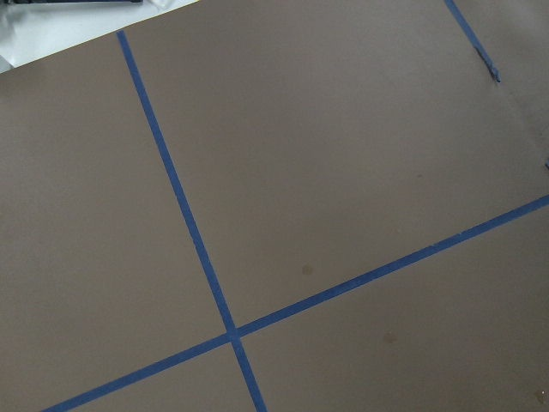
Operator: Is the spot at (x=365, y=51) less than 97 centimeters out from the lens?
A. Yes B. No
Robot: A
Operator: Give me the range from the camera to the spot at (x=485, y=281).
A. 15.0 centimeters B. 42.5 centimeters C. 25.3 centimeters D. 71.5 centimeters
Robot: B
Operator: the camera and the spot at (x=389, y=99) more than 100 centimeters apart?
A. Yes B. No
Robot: B
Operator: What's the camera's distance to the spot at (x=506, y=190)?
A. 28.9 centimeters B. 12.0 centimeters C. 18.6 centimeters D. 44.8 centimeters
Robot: D
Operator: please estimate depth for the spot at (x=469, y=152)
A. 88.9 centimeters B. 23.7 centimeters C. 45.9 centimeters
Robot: C
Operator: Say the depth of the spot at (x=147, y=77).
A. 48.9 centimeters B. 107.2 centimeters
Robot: A
